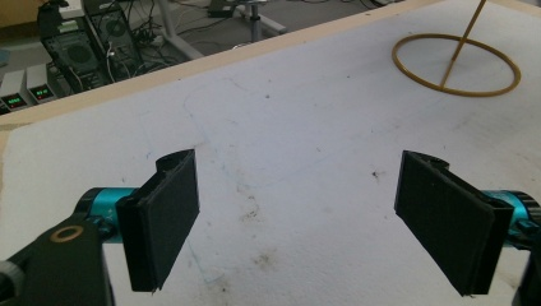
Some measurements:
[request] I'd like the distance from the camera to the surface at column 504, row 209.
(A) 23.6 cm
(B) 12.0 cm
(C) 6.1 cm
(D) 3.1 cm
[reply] C
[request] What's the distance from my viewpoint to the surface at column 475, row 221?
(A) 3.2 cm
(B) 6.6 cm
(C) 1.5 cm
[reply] B
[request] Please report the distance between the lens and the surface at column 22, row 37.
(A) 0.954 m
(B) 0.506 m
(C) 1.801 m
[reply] C
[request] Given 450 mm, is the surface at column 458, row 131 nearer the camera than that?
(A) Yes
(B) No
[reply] A
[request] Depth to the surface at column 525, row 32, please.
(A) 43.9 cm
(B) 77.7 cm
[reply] A
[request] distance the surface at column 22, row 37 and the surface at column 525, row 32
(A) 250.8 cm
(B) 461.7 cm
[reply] A
